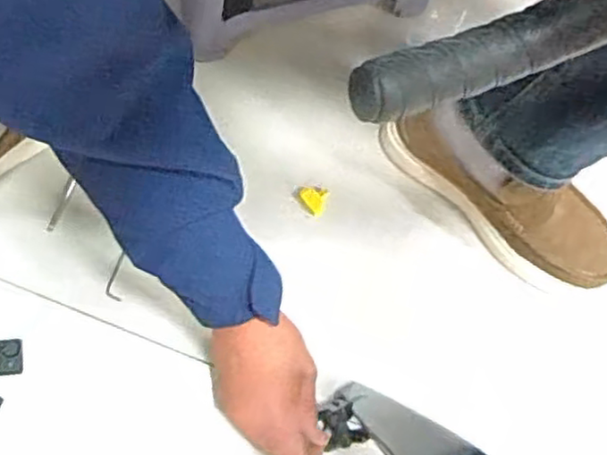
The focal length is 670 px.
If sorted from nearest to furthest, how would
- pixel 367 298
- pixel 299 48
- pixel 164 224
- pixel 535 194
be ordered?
1. pixel 164 224
2. pixel 535 194
3. pixel 367 298
4. pixel 299 48

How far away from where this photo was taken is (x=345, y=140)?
2.606ft

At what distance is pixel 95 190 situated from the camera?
1.413 ft

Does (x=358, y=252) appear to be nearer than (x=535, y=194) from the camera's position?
No

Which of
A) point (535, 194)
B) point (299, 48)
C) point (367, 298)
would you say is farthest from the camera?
point (299, 48)

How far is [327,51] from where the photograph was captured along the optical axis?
0.847 metres

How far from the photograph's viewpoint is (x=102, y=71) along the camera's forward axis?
34.8cm

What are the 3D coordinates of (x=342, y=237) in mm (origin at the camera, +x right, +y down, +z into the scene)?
(40, 10, 761)

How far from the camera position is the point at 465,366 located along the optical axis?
28.77 inches

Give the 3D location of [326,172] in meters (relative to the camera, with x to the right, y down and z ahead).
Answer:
(0.023, -0.063, 0.775)

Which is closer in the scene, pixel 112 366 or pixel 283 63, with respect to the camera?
pixel 112 366

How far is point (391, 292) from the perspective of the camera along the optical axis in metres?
0.756

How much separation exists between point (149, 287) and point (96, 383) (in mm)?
123

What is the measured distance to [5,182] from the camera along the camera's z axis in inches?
27.19

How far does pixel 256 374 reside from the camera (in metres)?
0.528

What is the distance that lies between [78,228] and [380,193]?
0.338 m

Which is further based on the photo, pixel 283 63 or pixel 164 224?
pixel 283 63

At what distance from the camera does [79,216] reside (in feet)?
2.298

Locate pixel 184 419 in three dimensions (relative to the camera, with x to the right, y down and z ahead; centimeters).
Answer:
(-13.2, 21.0, 73.2)

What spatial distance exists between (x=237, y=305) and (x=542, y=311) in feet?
1.185

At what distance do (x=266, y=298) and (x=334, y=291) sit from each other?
0.785 ft

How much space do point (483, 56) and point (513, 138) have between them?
1.069 ft

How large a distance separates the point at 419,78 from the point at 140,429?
1.820 feet
